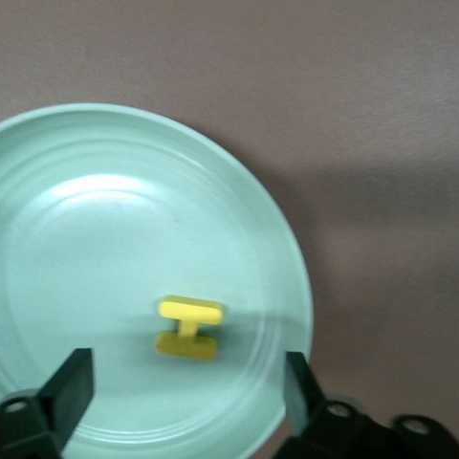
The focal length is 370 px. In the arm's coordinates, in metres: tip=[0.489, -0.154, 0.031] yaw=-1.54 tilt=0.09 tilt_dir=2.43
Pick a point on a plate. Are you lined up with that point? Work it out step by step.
Plate: pixel (80, 212)
Going straight down, the gripper lands at: (195, 347)
Offset right in the picture ≈ -0.058 m
Offset up in the picture ≈ 0.069 m
Picture right, in the arm's axes = (cos(yaw), sin(yaw)) = (cos(-1.54), sin(-1.54)) = (0.031, -1.000)
Picture up, in the arm's axes = (-sin(yaw), cos(yaw)) = (1.000, 0.031)
Move = offset right * picture right + offset up * picture up = -0.058 * (0.031, -1.000) + 0.069 * (1.000, 0.031) = (0.067, 0.060) m
New position = tip + move = (0.489, -0.154) + (0.067, 0.060) = (0.556, -0.094) m
Distance to move = sqrt(0.067^2 + 0.060^2) = 0.090 m
Lined up (within 0.02 m)? 0.090 >= 0.02, so no
